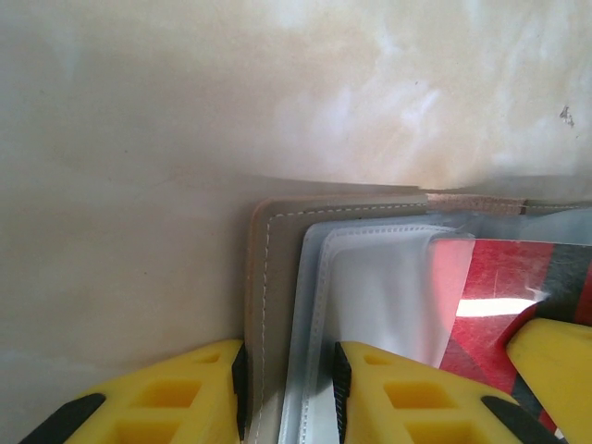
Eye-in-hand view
Question: In this picture, how far from the camera is the open card holder @ [276, 296]?
Answer: Roughly 0.083 m

Question: For my depth test, please say which of the spot at [420, 225] and the spot at [204, 113] is the farther object.
Answer: The spot at [420, 225]

Question: How far away does the spot at [38, 208] sit from the point where this was shot?
Answer: Roughly 0.063 m

Question: So how far is the open card holder @ [276, 296] from the spot at [360, 299]?
Answer: Roughly 0.024 m

Question: Between the spot at [238, 338] and the spot at [420, 225], what's the distance?
Answer: Roughly 0.056 m

Question: Depth reading at the spot at [238, 338]?
Answer: Roughly 0.090 m

Question: Say the depth of the spot at [301, 314].
Answer: Roughly 0.086 m

Question: From the spot at [204, 113], how far is the spot at [38, 208]?
Answer: Roughly 0.034 m

